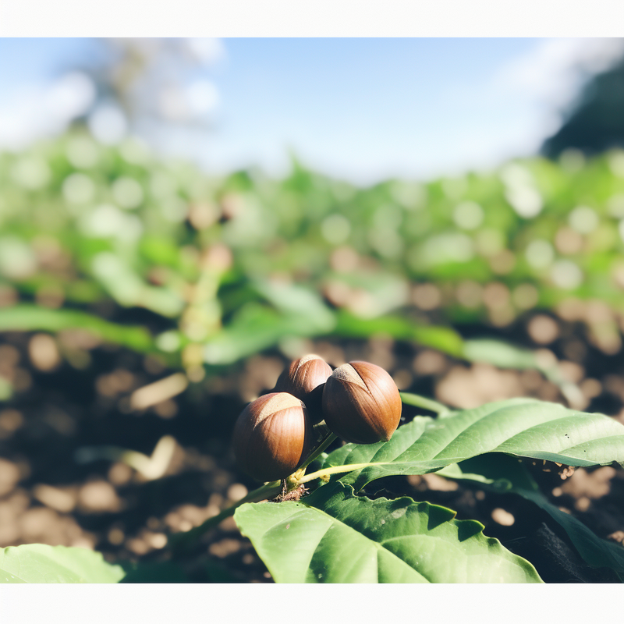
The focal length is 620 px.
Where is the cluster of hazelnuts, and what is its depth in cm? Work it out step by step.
Location: (310, 405)
Edges: (234, 447), (393, 381)
Apparent size = √((393 - 234)² + (447 - 381)²) = 172 px
Physical size ≈ 4.1 cm
Distance from the camera = focal length × physical size / apparent size = 620 × 4.1 / 172 = 14.8 cm
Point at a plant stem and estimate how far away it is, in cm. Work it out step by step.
Location: (215, 519)
Edges: (168, 547), (281, 481)
Apparent size = √((281 - 168)² + (547 - 481)²) = 131 px
Physical size ≈ 3.6 cm
Distance from the camera = focal length × physical size / apparent size = 620 × 3.6 / 131 = 17.0 cm
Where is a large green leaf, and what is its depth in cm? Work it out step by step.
Location: (374, 540)
Edges: (239, 526), (533, 569)
Apparent size = √((533 - 239)² + (569 - 526)²) = 297 px
Physical size ≈ 6.6 cm
Distance from the camera = focal length × physical size / apparent size = 620 × 6.6 / 297 = 13.8 cm
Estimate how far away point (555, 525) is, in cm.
16.8
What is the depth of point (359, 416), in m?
0.15
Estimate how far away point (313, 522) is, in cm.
14.4
